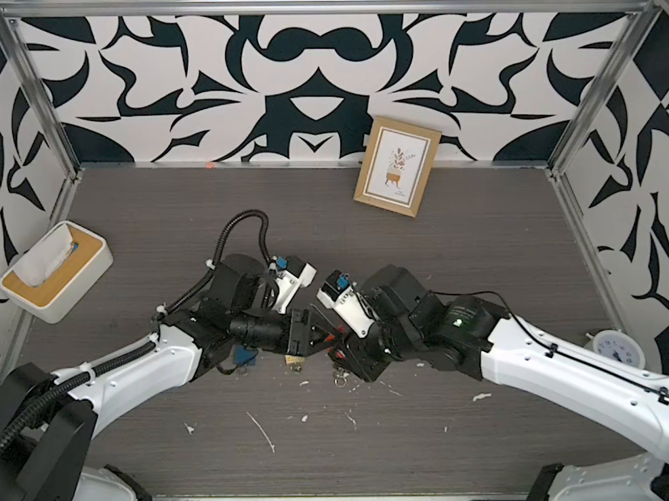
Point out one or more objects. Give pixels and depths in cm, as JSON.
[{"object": "white alarm clock", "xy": [619, 344], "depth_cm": 92.4}, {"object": "wooden picture frame", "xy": [398, 164], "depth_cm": 111.6}, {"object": "white tissue box wooden lid", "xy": [43, 282], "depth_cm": 97.2}]
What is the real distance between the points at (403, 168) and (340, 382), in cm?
47.8
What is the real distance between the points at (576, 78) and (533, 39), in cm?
15.5
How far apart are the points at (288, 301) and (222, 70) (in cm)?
57.3
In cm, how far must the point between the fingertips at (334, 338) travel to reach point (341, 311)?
10.0
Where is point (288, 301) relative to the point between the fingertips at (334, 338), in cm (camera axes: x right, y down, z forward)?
-7.1, -6.4, -4.7
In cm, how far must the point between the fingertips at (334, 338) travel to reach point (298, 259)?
13.5
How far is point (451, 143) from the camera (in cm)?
126.6
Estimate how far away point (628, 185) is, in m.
1.043
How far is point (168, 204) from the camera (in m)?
1.194
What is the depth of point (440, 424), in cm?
85.7
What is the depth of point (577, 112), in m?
1.169
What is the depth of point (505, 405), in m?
0.879
